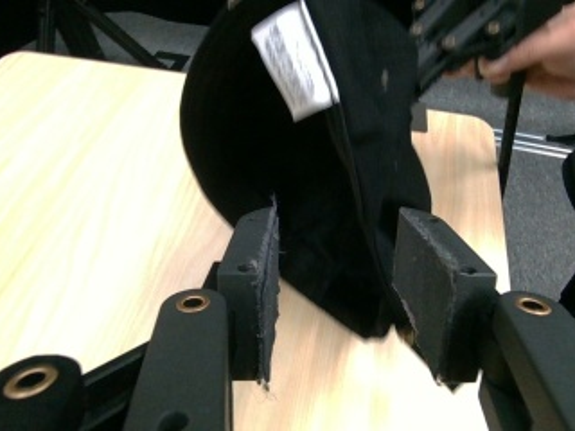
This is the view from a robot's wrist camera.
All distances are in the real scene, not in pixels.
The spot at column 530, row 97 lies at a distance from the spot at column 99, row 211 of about 169.8 cm.
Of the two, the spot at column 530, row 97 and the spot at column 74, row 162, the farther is the spot at column 530, row 97.
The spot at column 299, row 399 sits 27.3 cm from the camera.
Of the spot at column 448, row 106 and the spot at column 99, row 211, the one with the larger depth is the spot at column 448, row 106.
